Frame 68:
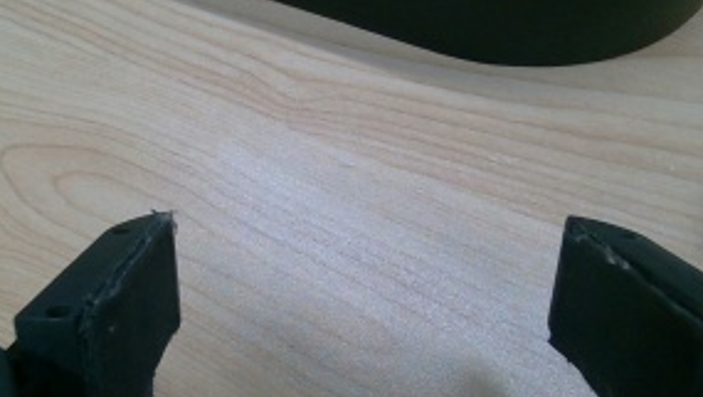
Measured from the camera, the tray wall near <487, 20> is 16.0 centimeters away.
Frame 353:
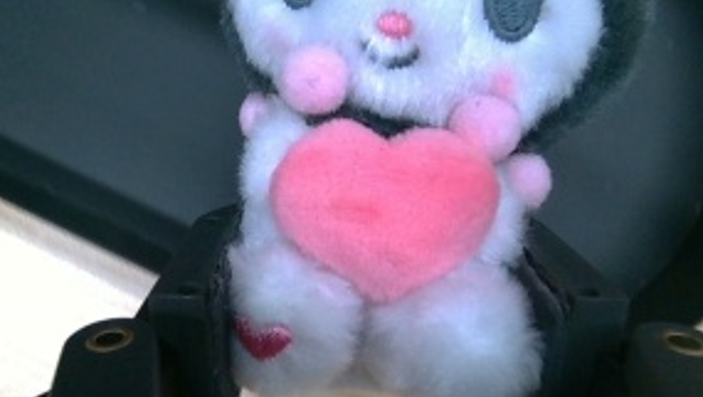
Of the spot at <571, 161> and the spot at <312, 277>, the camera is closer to the spot at <312, 277>.
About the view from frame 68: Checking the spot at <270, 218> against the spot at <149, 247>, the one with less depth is the spot at <149, 247>.
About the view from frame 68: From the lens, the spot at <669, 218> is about 14.2 centimeters away.
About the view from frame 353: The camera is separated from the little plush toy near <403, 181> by 6.3 centimeters.
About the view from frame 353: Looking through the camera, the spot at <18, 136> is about 14.3 centimeters away.
